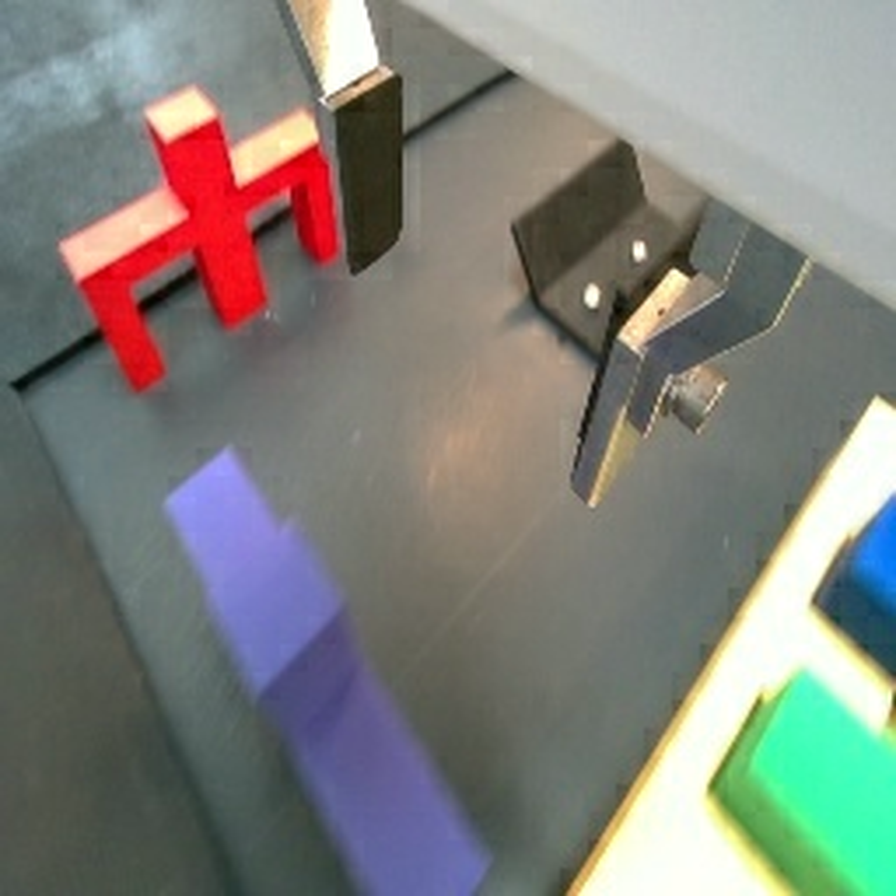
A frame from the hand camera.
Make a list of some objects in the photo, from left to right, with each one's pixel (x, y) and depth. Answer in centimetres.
1. red block: [211, 190]; 30.6 cm
2. blue block: [274, 603]; 16.1 cm
3. blue block: [379, 796]; 16.8 cm
4. purple block: [397, 827]; 16.4 cm
5. black metal bracket: [593, 250]; 37.6 cm
6. wooden board: [666, 834]; 17.3 cm
7. green block: [810, 785]; 15.6 cm
8. blue block: [859, 596]; 18.7 cm

